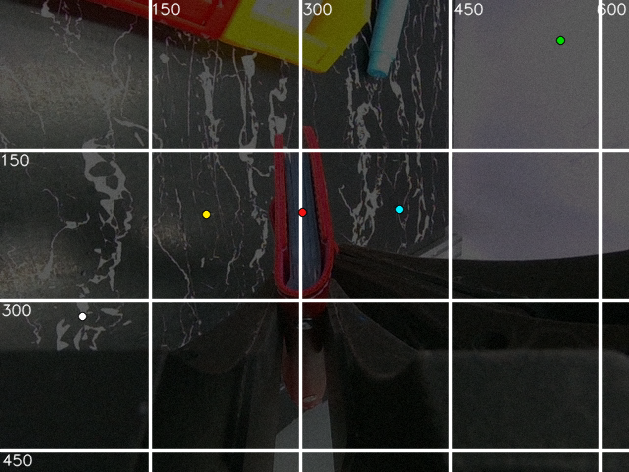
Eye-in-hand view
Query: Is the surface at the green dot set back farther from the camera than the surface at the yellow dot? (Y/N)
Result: Y
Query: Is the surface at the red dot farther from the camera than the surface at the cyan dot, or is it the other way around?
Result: surface at the cyan dot
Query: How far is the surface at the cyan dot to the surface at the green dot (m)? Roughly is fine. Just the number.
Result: 0.33
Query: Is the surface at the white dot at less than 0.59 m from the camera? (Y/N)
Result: Y
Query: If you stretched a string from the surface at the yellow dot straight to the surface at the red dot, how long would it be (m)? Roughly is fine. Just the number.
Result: 0.23
